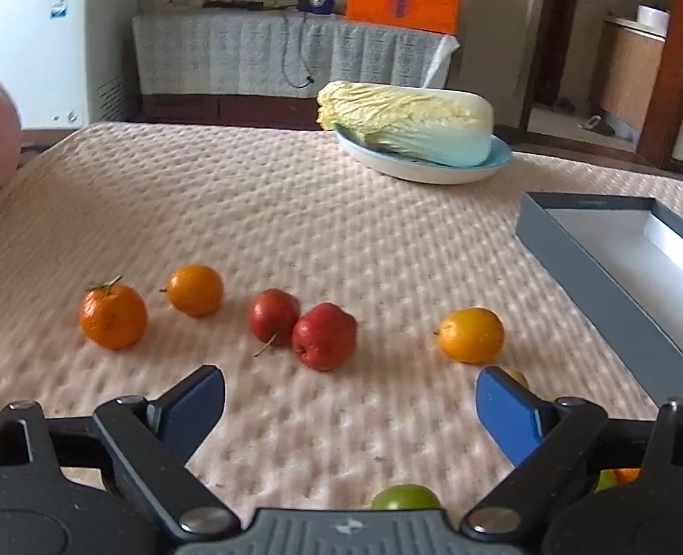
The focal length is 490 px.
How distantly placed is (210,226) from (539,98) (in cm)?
343.8

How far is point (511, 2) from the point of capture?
183.7 centimetres

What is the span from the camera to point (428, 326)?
29.9 cm

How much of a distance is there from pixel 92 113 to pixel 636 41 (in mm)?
3172

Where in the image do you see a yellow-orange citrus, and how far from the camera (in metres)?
(470,334), 0.262 metres

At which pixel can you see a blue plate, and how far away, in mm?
[431, 168], 457 mm

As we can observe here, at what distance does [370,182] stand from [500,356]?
0.251m

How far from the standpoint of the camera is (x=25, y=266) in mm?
302

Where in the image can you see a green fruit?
[406,497]

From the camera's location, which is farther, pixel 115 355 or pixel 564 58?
pixel 564 58

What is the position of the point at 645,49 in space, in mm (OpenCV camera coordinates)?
(1947, -1442, 2439)

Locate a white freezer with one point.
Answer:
(25, 23)

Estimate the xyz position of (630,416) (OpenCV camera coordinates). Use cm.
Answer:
(16.7, 8.2, 24.1)

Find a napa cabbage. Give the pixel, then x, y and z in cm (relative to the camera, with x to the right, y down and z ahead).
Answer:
[408, 123], at (6.9, -16.0, 48.9)

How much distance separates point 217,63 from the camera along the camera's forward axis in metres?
1.658

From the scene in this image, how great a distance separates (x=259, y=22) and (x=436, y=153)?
1.378 m

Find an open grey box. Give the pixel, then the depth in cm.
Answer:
[681,300], 34.4 cm

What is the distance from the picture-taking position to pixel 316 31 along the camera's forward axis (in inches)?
62.39

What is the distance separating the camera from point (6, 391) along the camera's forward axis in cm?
20.9

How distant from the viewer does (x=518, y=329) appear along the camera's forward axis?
303 millimetres

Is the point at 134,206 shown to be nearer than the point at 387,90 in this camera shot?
Yes

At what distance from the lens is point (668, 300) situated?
0.341 m

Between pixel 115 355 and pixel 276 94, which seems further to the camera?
pixel 276 94
